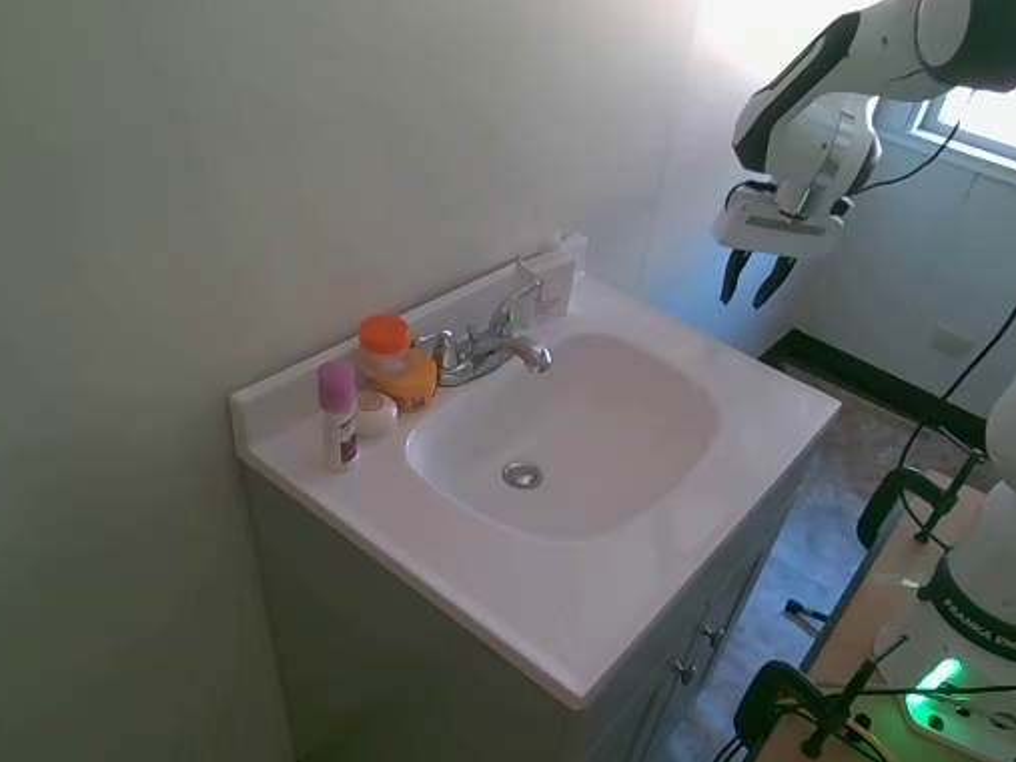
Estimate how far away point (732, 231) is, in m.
1.125
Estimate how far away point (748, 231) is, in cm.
113.3
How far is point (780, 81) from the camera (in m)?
0.914
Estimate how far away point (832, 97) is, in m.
1.008
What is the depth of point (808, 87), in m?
0.859
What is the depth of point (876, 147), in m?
0.964
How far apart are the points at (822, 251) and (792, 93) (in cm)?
35.5
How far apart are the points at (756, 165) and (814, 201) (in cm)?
15.0
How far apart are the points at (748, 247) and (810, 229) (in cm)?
9.8
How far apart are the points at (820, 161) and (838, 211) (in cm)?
18.3
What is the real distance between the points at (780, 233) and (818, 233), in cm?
6.5
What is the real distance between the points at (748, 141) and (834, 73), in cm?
15.3
